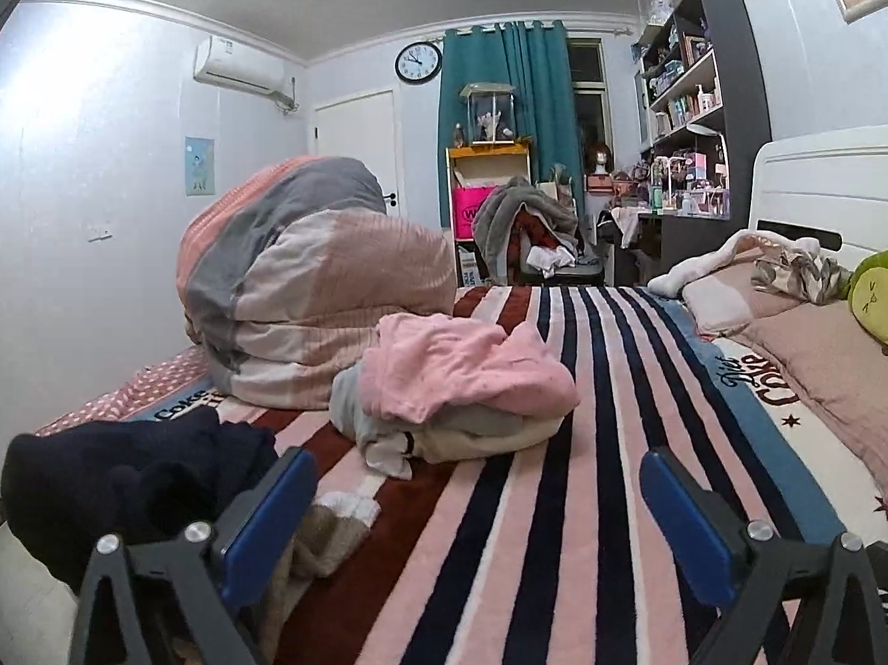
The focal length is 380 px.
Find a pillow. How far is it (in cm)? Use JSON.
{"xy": [722, 302], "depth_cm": 85.9}
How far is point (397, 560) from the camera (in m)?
0.310
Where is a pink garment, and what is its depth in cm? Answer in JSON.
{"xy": [435, 360], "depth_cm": 45.6}
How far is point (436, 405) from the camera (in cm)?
41.2
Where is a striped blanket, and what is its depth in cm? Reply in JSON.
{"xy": [518, 588], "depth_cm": 27.7}
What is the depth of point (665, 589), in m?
0.249
